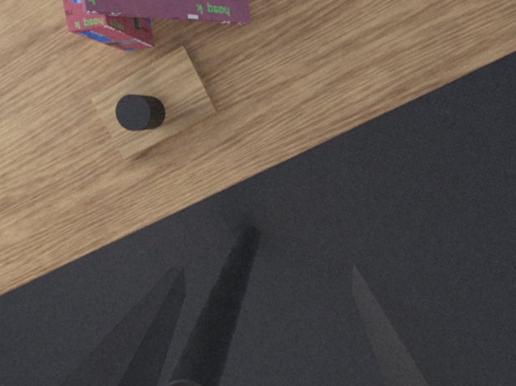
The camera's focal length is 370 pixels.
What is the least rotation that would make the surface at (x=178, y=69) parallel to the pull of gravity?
90 degrees
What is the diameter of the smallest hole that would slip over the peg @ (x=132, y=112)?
46 millimetres
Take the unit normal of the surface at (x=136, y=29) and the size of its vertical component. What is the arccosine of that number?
90 degrees
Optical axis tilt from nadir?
14 degrees
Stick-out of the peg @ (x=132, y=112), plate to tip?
55 millimetres
